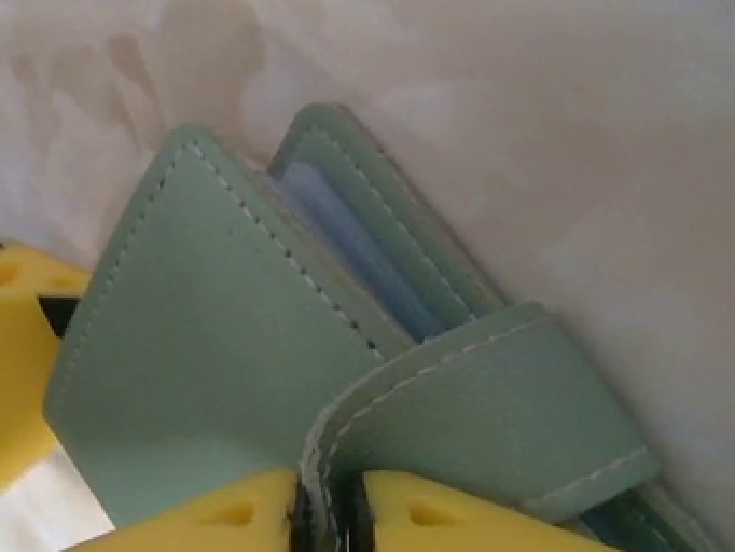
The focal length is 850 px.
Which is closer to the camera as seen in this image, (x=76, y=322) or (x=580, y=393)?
(x=580, y=393)

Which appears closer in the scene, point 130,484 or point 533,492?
point 533,492

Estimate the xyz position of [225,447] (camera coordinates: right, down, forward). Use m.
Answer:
(-0.019, 0.022, 0.114)

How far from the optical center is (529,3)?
0.303 ft

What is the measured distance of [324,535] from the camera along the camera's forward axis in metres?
0.088

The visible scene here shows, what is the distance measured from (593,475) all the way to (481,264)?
28 mm

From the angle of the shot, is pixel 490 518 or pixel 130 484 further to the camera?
pixel 130 484

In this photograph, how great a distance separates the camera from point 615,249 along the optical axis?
9.4 centimetres

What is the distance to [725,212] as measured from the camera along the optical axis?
85mm

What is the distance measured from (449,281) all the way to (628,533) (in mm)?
34

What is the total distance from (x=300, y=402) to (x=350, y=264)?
18mm

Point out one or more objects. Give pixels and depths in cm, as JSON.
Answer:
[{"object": "card holder", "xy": [203, 352], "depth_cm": 11.2}]

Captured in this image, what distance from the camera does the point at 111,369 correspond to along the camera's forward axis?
0.125 m

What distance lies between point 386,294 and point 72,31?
3.41 inches

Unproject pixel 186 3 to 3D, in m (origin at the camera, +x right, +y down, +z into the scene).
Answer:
(-0.028, -0.043, 0.129)

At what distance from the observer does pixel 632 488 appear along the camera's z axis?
0.096m

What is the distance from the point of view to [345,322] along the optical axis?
96 millimetres

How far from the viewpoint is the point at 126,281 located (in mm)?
118
